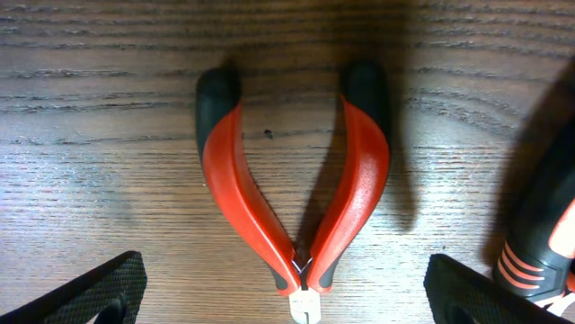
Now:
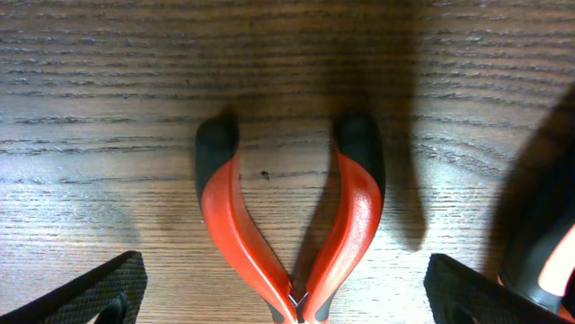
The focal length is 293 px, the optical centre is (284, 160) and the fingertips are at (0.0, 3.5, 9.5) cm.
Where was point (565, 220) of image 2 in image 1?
out of view
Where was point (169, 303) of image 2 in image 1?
[171, 272]
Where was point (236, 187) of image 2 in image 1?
[239, 146]
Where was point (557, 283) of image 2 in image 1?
[567, 245]
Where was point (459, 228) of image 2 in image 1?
[467, 191]
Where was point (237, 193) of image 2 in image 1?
[240, 152]
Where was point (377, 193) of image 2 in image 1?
[385, 148]
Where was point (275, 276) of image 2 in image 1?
[280, 243]
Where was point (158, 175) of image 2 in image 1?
[158, 134]
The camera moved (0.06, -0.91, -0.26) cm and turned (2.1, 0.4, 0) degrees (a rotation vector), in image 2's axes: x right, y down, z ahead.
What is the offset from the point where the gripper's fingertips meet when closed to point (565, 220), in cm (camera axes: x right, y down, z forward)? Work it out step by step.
Same point in image 1: out of view, so can't triangulate
Depth ≈ 7.6 cm
Right of the camera = (x - centre x) * depth / focal length = (565 - 284) * 7.6 / 293 = 7.3 cm
Down from the camera = (y - centre y) * depth / focal length = (220 - 160) * 7.6 / 293 = 1.6 cm
Offset = (right, down, depth) - fingertips = (7.3, 1.6, 7.6) - (0.0, 3.5, 9.5) = (7.3, -1.9, -1.9) cm
Between the fingers? no
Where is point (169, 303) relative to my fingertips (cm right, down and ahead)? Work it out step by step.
Same point in image 1: (171, 272)
Lens distortion: small
Without the rotation = (171, 272) rotated by (-2.1, -0.4, 0) degrees = (167, 285)
Parallax in y = 285 - 303 = -18 px
Pixels from centre = 285 - 160 = 125 px
Depth = (focal length * move down - pixels from centre * move ahead) / parallax = (293 * (-0.91) - 125 * (-0.26)) / (-18) = (-266.63 - (-32.5)) / (-18) = -234.13 / (-18) = 13.0 cm
Right of the camera = (x - centre x) * depth / focal length = (169 - 284) * 13.0 / 293 = -5.1 cm
Down from the camera = (y - centre y) * depth / focal length = (303 - 160) * 13.0 / 293 = 6.3 cm
Offset = (right, down, depth) - fingertips = (-5.1, 6.3, 13.0) - (0.0, 3.5, 9.5) = (-5.1, 2.8, 3.5) cm
Between the fingers? no
